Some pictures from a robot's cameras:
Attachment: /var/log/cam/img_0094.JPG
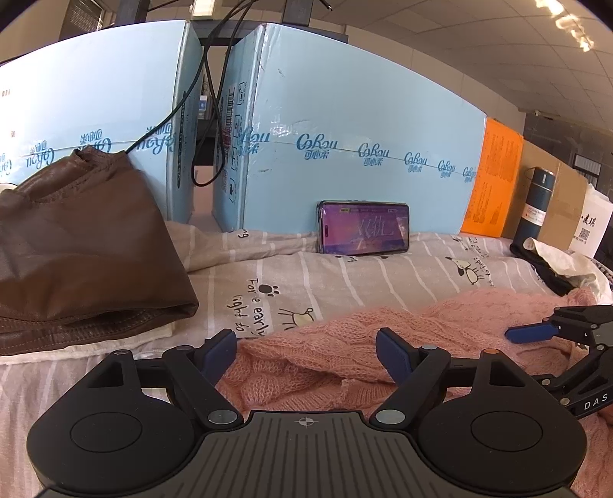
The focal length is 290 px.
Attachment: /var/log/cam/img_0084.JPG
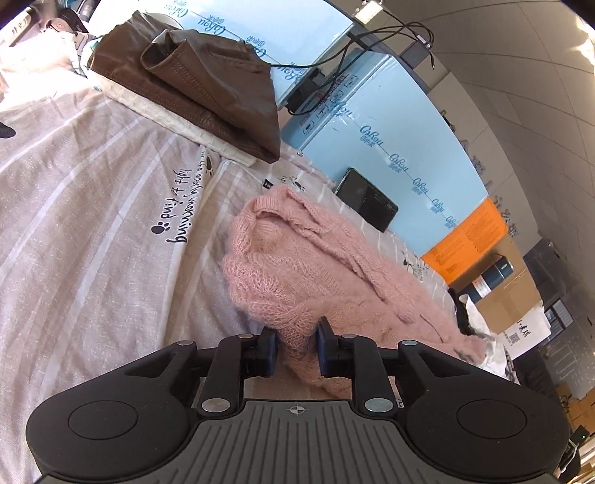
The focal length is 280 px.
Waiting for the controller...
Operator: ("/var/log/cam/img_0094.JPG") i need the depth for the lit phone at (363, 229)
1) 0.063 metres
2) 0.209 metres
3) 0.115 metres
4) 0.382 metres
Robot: 4
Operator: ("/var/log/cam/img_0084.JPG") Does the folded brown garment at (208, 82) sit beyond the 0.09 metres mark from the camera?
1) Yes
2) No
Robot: 1
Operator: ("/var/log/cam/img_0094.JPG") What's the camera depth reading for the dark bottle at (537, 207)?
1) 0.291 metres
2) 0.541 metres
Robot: 2
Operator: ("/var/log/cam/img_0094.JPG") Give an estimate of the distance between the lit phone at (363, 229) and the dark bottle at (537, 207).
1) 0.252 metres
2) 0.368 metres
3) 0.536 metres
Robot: 3
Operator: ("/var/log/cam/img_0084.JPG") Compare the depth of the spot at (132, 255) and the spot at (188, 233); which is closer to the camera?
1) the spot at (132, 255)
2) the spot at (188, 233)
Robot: 1
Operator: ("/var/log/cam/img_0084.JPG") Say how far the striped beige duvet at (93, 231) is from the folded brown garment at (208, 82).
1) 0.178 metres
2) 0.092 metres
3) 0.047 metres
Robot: 1
